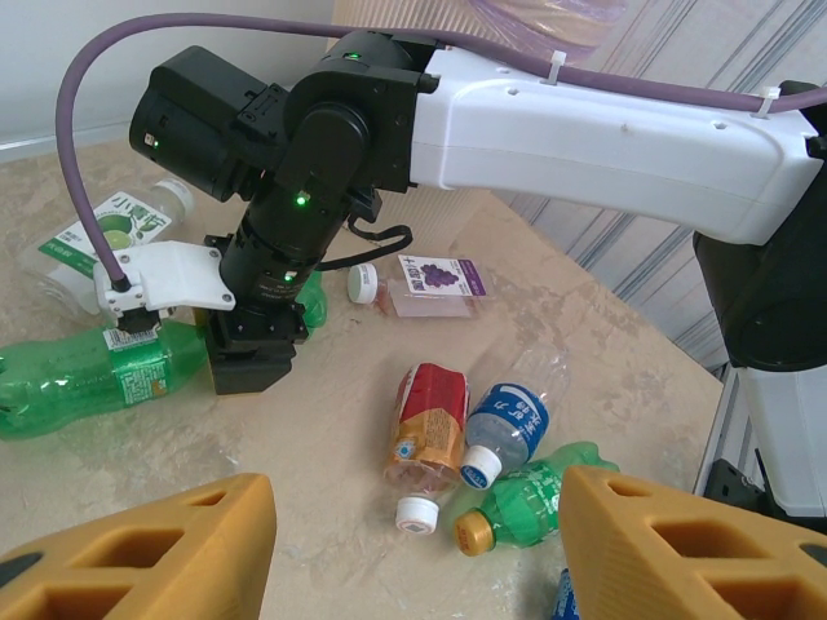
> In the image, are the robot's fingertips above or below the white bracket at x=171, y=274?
below
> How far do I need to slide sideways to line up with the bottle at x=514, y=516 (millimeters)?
right by 79
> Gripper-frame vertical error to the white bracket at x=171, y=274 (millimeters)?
down by 47
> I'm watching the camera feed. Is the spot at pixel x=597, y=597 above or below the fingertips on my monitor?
below
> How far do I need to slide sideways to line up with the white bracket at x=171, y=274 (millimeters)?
left by 151
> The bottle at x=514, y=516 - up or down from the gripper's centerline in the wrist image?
down
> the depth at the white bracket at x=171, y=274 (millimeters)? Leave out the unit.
313
